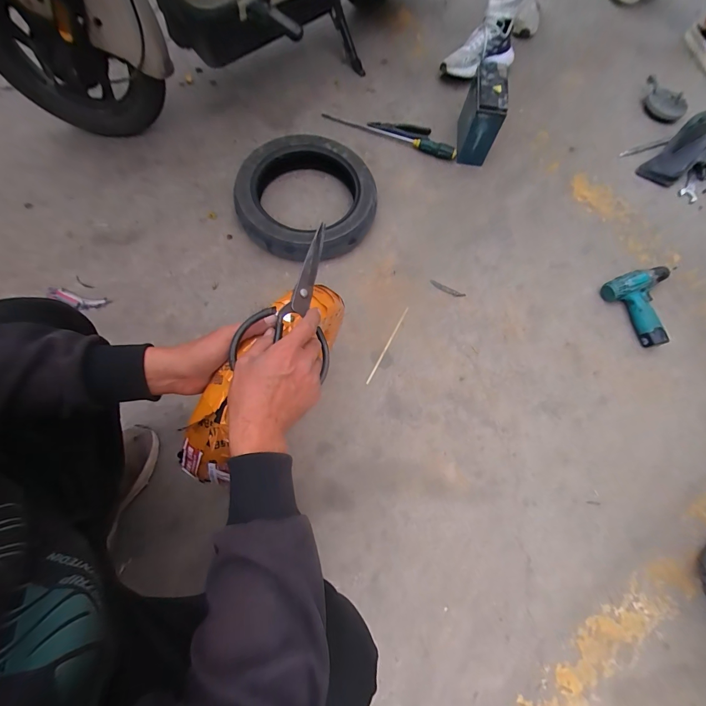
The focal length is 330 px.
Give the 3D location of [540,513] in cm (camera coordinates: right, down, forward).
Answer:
(39.5, 33.7, 69.3)

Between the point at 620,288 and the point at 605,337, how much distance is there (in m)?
0.128

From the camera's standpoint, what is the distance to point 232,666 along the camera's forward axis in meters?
0.222

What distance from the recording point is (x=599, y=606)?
0.643 metres

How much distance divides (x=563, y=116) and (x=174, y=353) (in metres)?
1.375

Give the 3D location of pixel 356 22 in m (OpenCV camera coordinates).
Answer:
(0.013, -1.178, 1.174)

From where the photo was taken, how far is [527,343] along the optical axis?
80.9cm

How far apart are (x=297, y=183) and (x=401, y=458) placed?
29.99 inches

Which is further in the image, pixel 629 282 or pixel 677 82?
pixel 677 82

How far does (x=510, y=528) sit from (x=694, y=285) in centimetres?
81.4

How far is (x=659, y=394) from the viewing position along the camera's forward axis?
2.565 ft

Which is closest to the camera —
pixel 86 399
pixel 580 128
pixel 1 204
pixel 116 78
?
pixel 86 399

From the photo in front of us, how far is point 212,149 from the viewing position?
889mm

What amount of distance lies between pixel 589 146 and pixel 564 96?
24.8 cm

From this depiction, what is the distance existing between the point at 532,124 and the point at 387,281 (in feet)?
2.452

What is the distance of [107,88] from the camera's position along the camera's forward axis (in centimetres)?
73.1

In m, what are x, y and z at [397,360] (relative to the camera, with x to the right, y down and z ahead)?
(0.104, 0.017, 0.769)

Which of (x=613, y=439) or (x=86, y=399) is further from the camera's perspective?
(x=613, y=439)

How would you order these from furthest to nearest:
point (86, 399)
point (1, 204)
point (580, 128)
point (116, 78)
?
point (580, 128), point (1, 204), point (116, 78), point (86, 399)

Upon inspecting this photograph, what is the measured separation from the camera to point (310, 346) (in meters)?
0.377

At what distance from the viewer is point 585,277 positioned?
0.867 metres

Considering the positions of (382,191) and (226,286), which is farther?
(382,191)

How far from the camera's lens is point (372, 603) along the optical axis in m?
0.625
